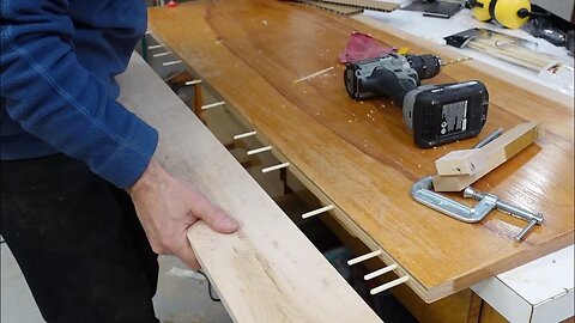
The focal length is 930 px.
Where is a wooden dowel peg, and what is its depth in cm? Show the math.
Pixel: (388, 285)
Endpoints: (369, 292), (409, 276)
Span in pixels = sqrt((409 - 369)^2 + (292 - 276)^2) = 43 px
Physical span: about 4.5 cm
Distance = focal length * physical span / span in pixels = 930 * 4.5 / 43 = 97.3 cm
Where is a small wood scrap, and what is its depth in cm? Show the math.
Pixel: (482, 158)
Endpoints: (434, 183), (540, 127)
Span in pixels = sqrt((540 - 434)^2 + (183 - 127)^2) = 120 px
Physical span: about 14.2 cm
Distance = focal length * physical span / span in pixels = 930 * 14.2 / 120 = 110.0 cm
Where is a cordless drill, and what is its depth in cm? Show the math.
Pixel: (422, 101)
Endpoints: (347, 65), (484, 123)
Span in pixels = sqrt((484 - 347)^2 + (123 - 65)^2) = 149 px
Physical span: about 18.9 cm
Distance = focal length * physical span / span in pixels = 930 * 18.9 / 149 = 118.0 cm
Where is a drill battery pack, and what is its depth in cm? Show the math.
Pixel: (446, 113)
Endpoints: (405, 122), (488, 102)
Span in pixels = sqrt((488 - 405)^2 + (122 - 102)^2) = 85 px
Physical span: about 10.7 cm
Distance = focal length * physical span / span in pixels = 930 * 10.7 / 85 = 117.1 cm
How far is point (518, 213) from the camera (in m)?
1.05
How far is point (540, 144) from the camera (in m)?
1.20
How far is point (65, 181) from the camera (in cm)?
126.2
